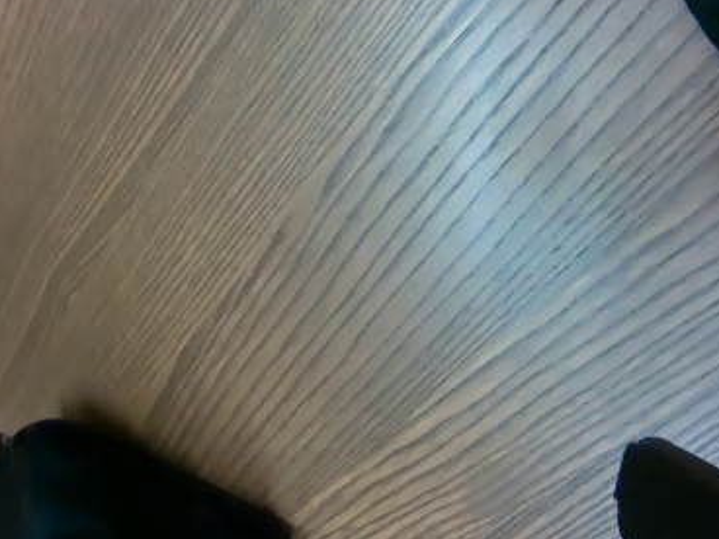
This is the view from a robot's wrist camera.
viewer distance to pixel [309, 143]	31.5 cm
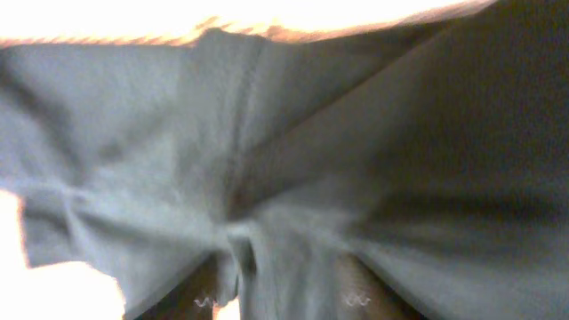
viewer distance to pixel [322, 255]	13.2 cm
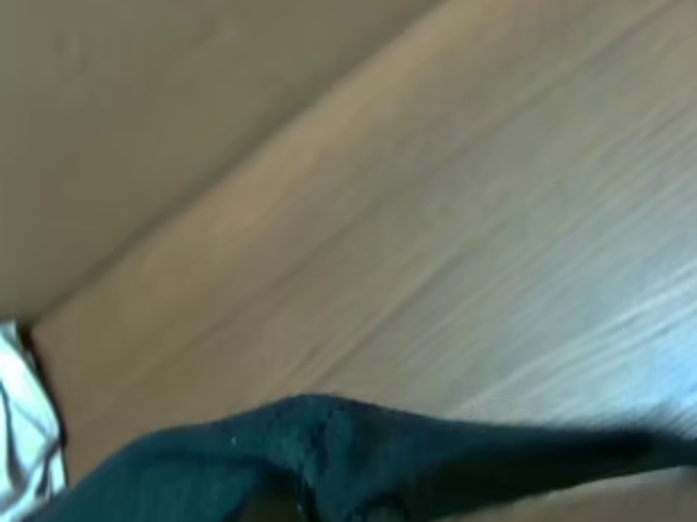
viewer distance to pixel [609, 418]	54.3 cm
